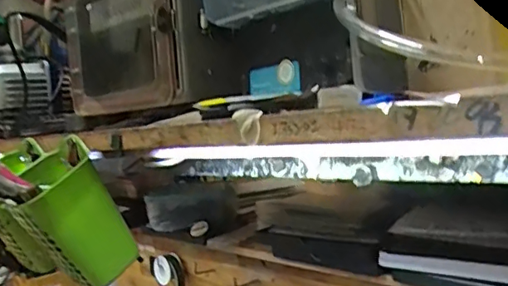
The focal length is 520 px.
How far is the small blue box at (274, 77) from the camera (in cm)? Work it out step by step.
Opposite edges: (248, 80), (300, 75)
Real size ≈ 4.6 cm
Size in the image = √((300 − 248)² + (80 − 75)²) = 52 px
Distance = focal length × real size / size in the image = 520 × 4.6 / 52 = 46.0 cm
